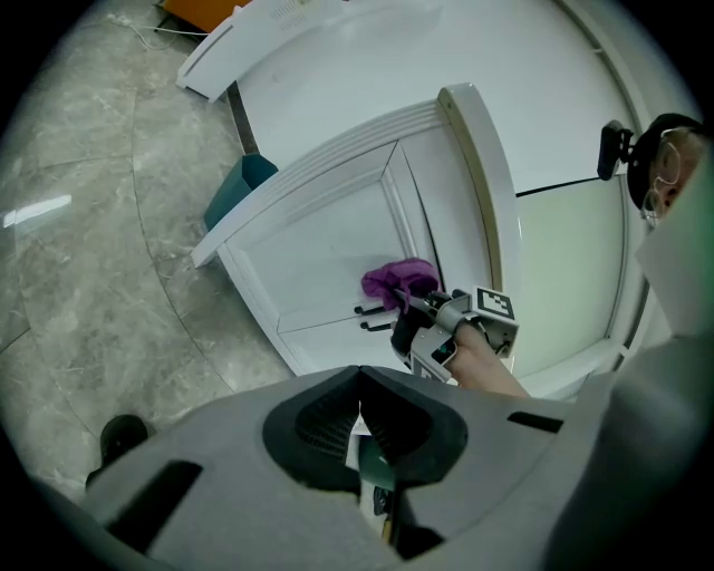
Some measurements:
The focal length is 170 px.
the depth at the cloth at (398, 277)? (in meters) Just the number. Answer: 0.279
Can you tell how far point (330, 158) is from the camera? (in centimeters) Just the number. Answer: 24.5
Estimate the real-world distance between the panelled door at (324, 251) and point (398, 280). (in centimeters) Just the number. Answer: 15.4
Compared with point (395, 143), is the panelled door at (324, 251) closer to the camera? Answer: no
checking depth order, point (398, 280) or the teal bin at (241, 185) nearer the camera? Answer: point (398, 280)
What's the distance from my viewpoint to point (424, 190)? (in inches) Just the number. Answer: 9.5
